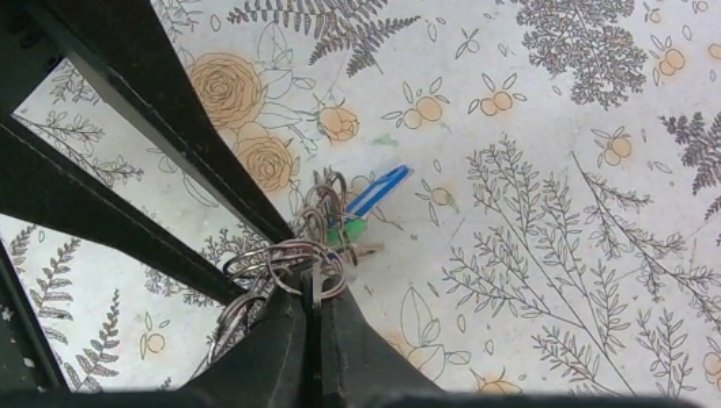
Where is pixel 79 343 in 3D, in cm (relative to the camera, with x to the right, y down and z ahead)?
(-11.6, 5.7, 23.2)

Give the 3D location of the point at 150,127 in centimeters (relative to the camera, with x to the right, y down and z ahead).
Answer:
(-4.2, -1.5, 11.4)

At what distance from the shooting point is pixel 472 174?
10.91 inches

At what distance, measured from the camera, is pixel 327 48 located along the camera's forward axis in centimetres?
28.4

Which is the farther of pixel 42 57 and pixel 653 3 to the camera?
pixel 653 3

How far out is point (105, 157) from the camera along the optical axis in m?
0.255

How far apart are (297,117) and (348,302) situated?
0.539ft

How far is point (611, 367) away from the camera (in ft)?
0.860

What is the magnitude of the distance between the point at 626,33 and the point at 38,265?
302 mm

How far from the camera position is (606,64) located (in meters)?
0.303

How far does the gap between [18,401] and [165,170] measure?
0.235 meters

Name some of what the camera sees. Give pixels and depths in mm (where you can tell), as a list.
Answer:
- counter (578, 155): 288 mm
- keyring (279, 267)

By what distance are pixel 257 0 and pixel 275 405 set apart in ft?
0.830

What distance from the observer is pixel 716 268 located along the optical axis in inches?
11.09

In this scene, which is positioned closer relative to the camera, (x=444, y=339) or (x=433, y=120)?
(x=444, y=339)

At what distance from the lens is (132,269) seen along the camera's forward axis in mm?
243

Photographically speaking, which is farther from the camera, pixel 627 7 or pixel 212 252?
pixel 627 7

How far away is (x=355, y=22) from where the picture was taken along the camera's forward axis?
0.952 ft
